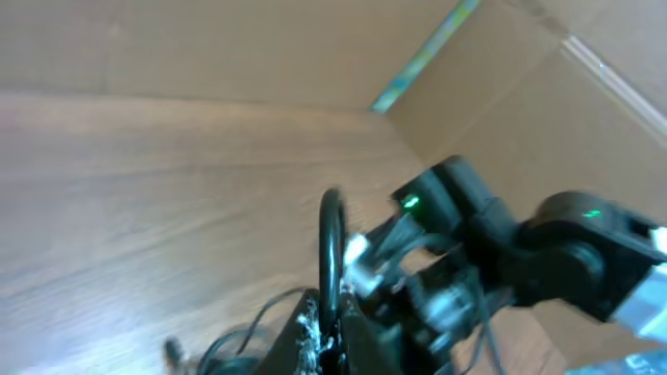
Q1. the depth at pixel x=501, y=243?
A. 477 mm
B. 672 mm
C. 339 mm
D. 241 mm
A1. D

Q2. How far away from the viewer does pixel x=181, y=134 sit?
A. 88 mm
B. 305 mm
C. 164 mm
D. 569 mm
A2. D

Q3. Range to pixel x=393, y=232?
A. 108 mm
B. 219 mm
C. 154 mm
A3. B

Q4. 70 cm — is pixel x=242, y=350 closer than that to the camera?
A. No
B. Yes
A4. B

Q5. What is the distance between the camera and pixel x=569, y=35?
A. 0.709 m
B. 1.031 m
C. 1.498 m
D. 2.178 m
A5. A

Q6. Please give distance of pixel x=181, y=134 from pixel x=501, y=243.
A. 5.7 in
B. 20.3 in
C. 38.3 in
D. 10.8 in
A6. B

